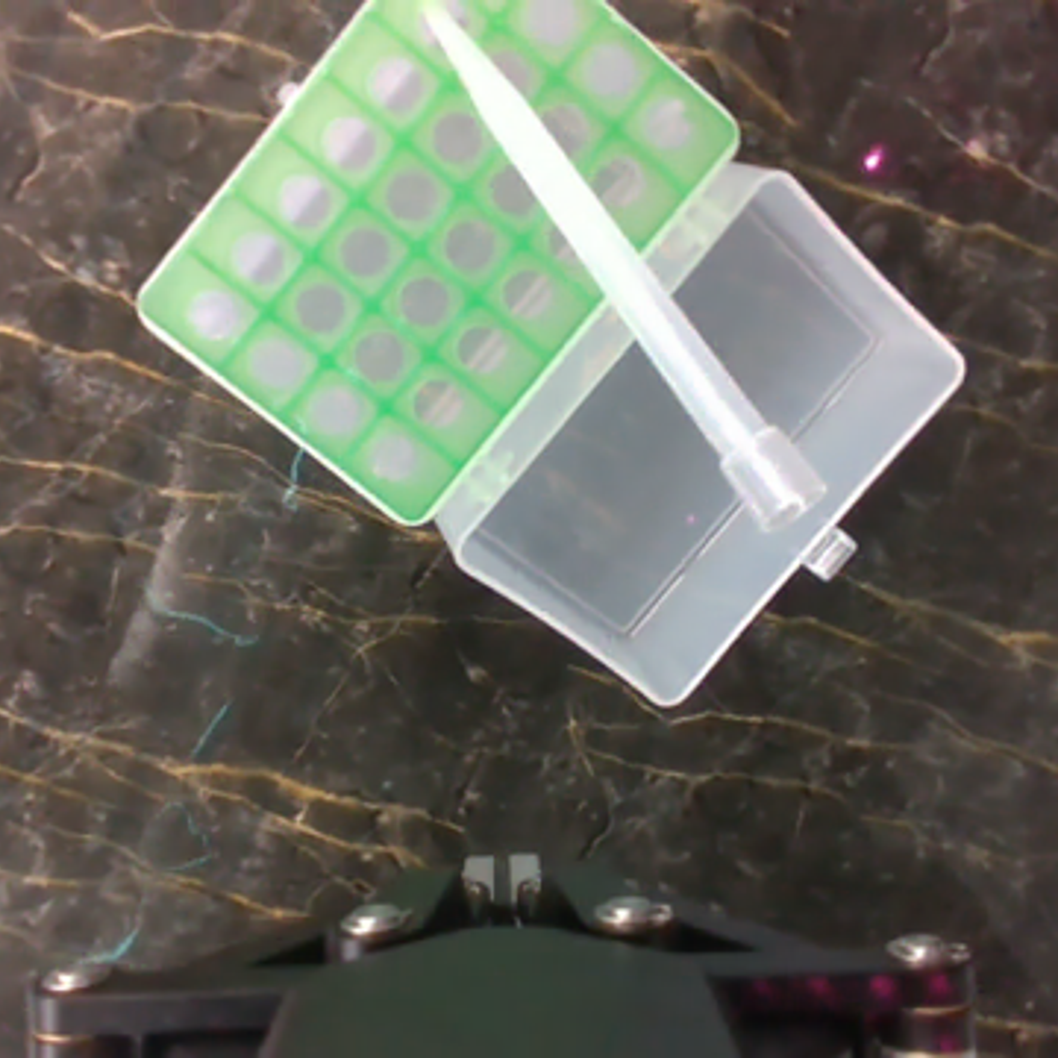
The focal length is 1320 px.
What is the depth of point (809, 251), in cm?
36.4
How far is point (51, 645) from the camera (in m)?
0.46
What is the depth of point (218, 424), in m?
0.45
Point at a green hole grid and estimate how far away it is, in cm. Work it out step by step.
Pixel: (612, 127)
Opposite edges: (273, 421), (494, 142)
Apparent size = √((494 − 273)² + (421 − 142)²) = 356 px
Real size ≈ 8.2 cm
Distance = focal length × real size ÷ apparent size = 1320 × 8.2 ÷ 356 = 30.4 cm
